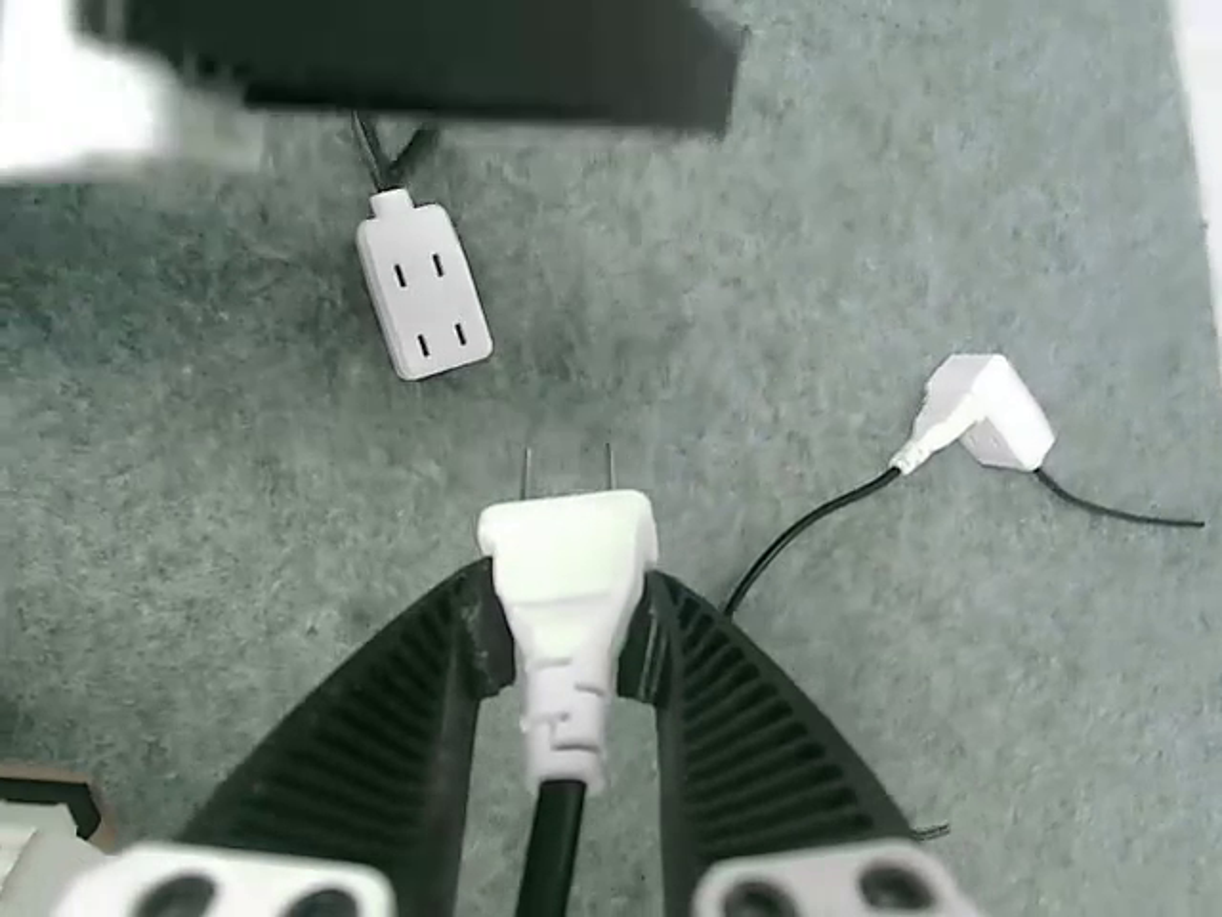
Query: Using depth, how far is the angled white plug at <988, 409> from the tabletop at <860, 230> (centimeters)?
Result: 8.5
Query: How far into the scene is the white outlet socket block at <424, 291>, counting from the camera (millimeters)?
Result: 264
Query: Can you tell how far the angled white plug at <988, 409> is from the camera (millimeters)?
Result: 329
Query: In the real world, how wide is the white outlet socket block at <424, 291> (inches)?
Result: 1.2
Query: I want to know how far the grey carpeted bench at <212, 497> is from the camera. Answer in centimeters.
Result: 26.4
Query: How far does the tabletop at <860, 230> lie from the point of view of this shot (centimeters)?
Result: 33.6
